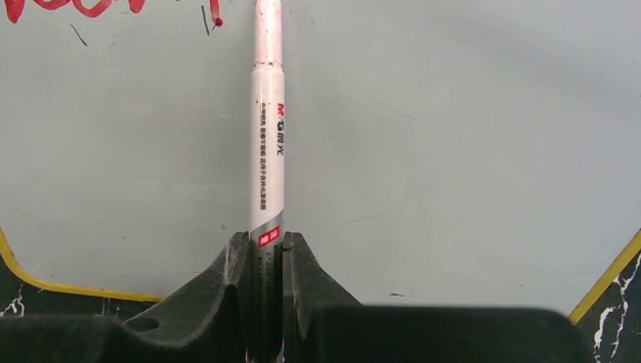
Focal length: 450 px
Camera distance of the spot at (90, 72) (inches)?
The depth is 6.0 in.

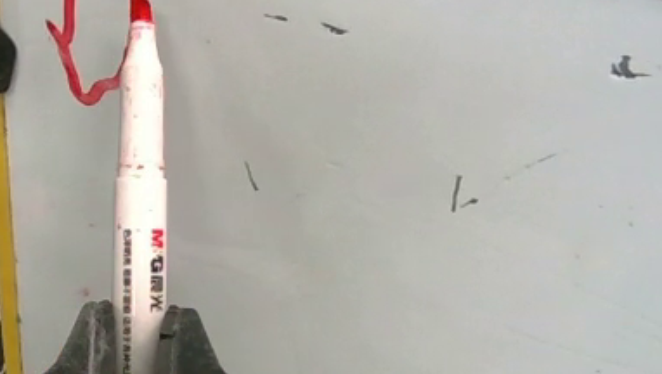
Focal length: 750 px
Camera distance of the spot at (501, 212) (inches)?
The depth is 6.7 in.

